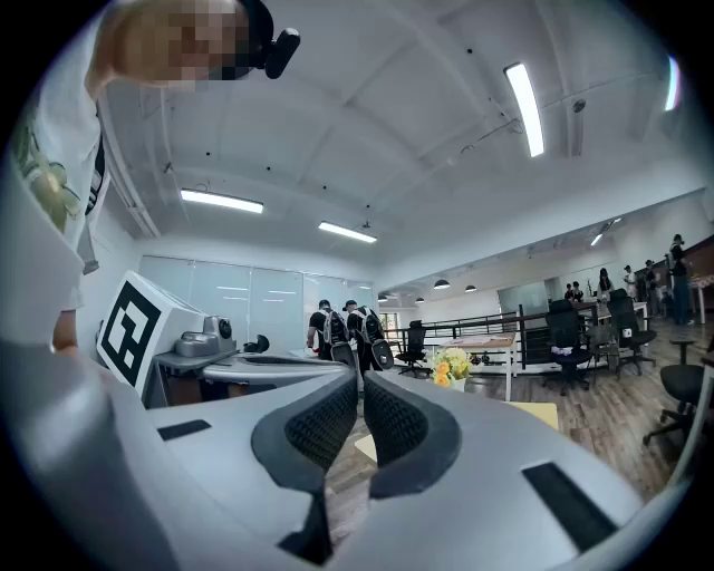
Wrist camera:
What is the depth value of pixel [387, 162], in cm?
approximately 271.9 centimeters

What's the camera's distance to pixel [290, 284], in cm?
approximately 366.7 centimeters

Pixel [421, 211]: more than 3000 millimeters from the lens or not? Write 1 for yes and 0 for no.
1

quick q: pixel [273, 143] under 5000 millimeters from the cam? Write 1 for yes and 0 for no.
1

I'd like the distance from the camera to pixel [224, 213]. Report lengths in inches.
approximately 115.1 inches

